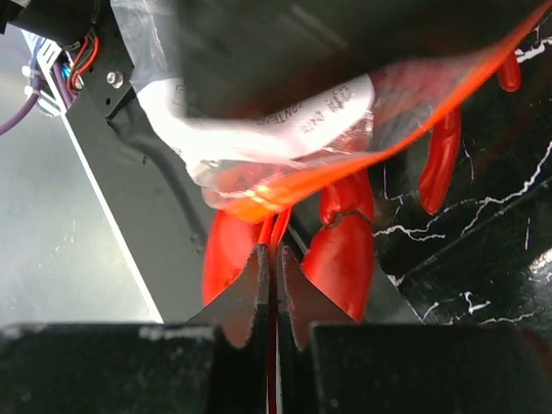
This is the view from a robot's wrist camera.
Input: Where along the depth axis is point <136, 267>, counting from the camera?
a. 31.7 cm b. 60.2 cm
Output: a
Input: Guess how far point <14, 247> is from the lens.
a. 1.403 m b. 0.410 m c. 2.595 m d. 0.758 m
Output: b
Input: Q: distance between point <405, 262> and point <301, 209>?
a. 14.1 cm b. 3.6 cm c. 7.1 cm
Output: c
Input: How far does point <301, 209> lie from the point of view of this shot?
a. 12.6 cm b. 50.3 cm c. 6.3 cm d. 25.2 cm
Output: d
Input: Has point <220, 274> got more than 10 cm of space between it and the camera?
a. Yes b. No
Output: a
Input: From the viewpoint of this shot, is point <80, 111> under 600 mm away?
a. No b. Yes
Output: b
